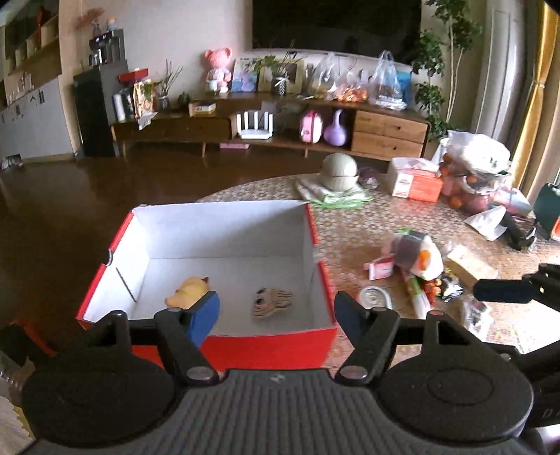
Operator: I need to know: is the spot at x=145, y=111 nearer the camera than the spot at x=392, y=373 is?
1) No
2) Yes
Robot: 1)
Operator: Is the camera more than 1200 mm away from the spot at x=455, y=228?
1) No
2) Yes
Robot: 1)
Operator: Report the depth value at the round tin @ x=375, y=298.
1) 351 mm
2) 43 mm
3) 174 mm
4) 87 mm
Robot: 1)
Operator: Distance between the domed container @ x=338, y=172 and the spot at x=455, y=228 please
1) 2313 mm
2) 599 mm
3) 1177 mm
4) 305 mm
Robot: 4)
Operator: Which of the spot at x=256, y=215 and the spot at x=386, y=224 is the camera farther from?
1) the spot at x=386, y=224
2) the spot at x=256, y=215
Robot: 1)
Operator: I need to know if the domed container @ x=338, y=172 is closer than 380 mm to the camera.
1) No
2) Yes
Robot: 1)
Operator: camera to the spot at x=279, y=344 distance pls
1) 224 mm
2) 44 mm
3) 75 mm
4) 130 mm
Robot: 1)
